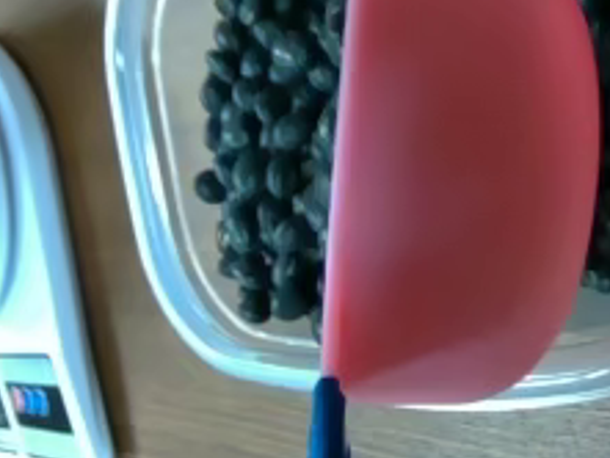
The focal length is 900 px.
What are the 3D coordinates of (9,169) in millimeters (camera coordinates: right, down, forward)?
(-130, -27, 402)

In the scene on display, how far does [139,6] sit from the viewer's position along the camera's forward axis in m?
0.226

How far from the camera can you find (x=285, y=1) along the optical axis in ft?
0.681

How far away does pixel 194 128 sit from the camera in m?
0.235

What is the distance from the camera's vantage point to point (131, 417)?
0.408m

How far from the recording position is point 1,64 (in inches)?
16.33

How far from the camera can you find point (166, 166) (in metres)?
0.233

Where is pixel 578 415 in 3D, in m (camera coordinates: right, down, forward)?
(0.072, 0.049, 0.231)

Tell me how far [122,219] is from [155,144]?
0.530 feet

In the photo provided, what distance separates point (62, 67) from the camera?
0.409 meters

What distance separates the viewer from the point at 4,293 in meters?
0.423

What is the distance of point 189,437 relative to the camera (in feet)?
1.228

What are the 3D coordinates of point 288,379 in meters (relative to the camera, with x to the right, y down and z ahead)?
(-0.003, 0.034, 0.203)
